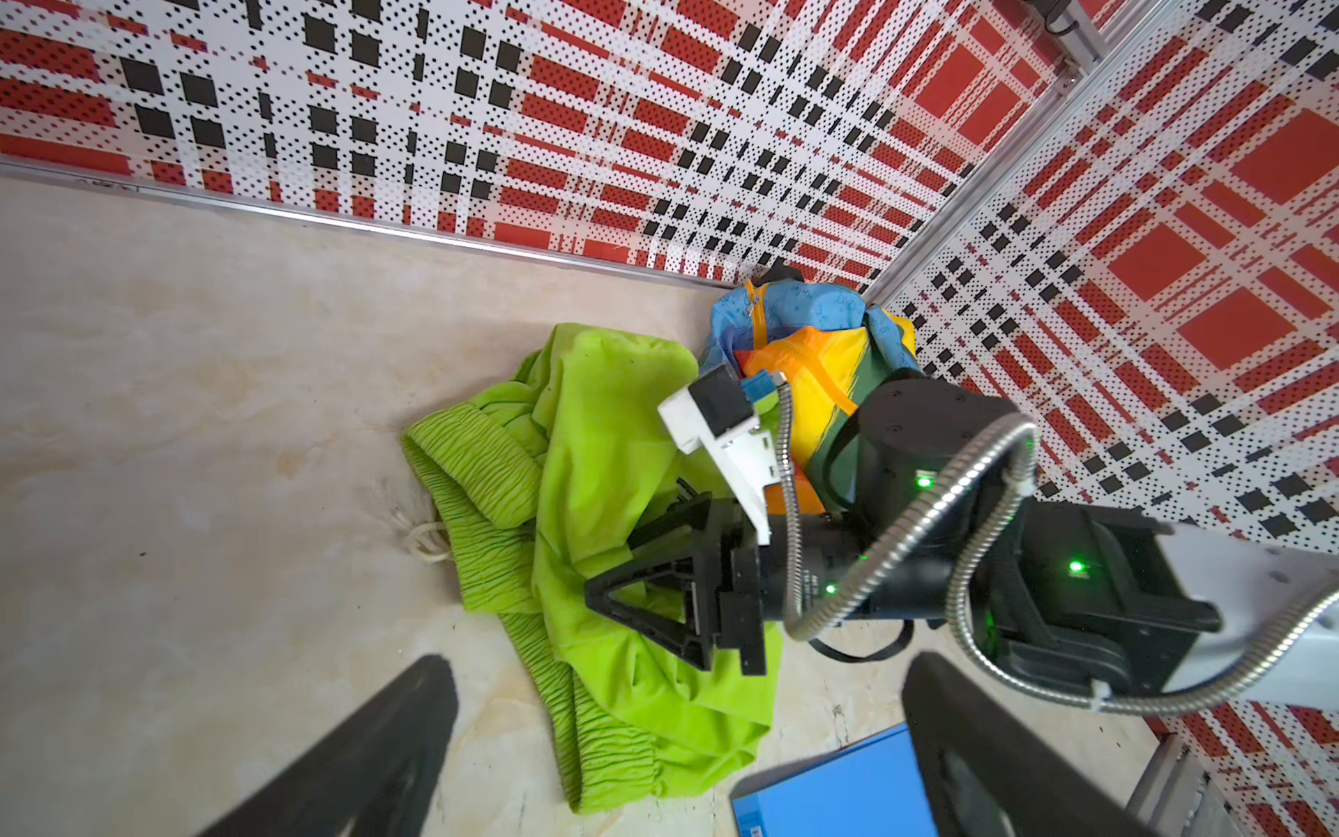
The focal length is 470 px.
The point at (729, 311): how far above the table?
Approximately 2.0 inches.
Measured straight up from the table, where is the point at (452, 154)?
Approximately 2.4 inches.
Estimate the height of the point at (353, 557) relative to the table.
Approximately 0.0 inches.
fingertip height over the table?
Approximately 10.0 inches.
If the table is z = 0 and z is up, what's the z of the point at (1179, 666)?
Approximately 9.9 inches.
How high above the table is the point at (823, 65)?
Approximately 11.0 inches.
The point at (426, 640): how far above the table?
Approximately 0.0 inches.
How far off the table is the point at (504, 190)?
Approximately 1.4 inches.
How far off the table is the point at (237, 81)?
Approximately 3.0 inches.
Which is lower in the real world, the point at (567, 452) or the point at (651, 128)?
The point at (567, 452).
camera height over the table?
Approximately 13.7 inches.
